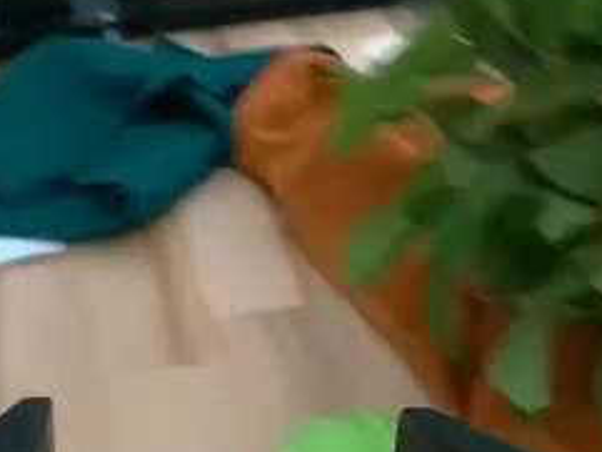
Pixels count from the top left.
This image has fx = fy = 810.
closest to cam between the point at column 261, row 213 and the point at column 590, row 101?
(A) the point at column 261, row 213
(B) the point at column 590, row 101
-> B
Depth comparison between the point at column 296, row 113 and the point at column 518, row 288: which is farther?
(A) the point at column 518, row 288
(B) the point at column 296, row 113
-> B
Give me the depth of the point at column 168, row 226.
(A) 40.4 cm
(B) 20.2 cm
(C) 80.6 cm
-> A
